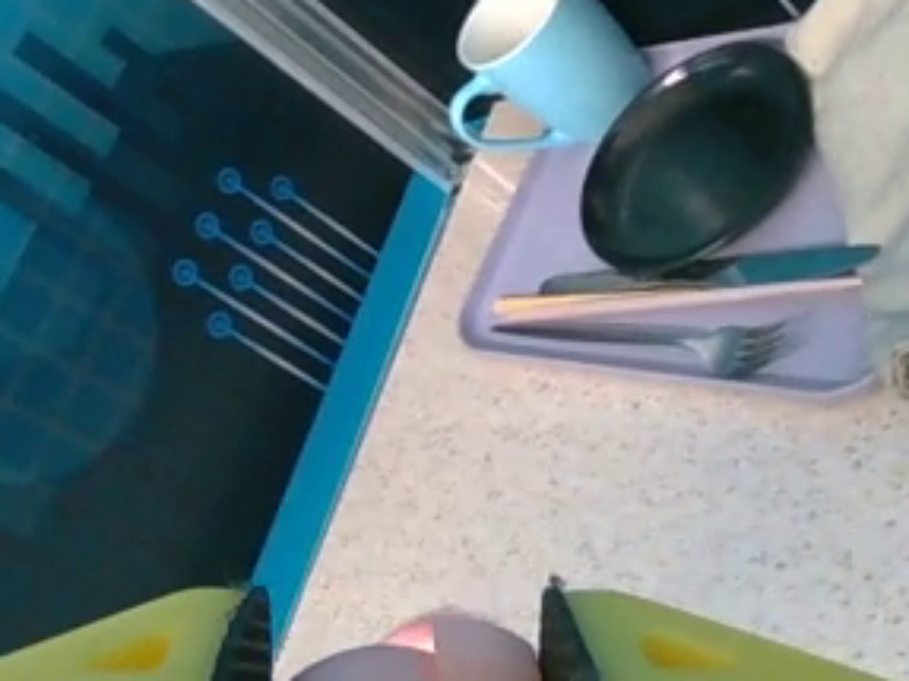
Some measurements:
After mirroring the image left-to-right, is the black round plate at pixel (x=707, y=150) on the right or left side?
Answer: Left.
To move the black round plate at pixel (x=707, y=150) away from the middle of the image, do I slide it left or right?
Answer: Right.
